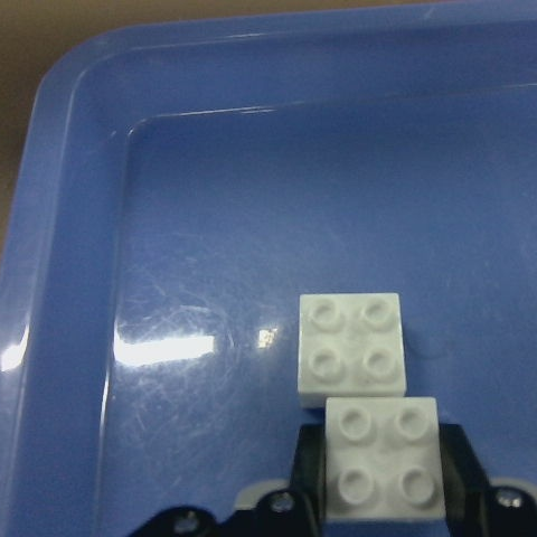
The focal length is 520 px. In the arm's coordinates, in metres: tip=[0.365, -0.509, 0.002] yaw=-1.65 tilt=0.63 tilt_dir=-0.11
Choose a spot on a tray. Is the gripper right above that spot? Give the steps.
Tray: at (486, 161)
Where the gripper would land: (381, 459)
Offset right in the image ≈ 0.049 m
Offset up in the image ≈ 0.117 m
Image right, in the arm's axes = (cos(yaw), sin(yaw)) = (cos(-1.65), sin(-1.65)) = (-0.079, -0.997)
Image up, in the arm's axes = (-sin(yaw), cos(yaw)) = (0.997, -0.079)
Move = offset right * image right + offset up * image up = 0.049 * (-0.079, -0.997) + 0.117 * (0.997, -0.079) = (0.113, -0.058) m
New position = tip + move = (0.365, -0.509) + (0.113, -0.058) = (0.478, -0.567) m
Length of the move = sqrt(0.113^2 + (-0.058)^2) = 0.127 m
Lined up (within 0.02 m)? 0.127 >= 0.02, so no
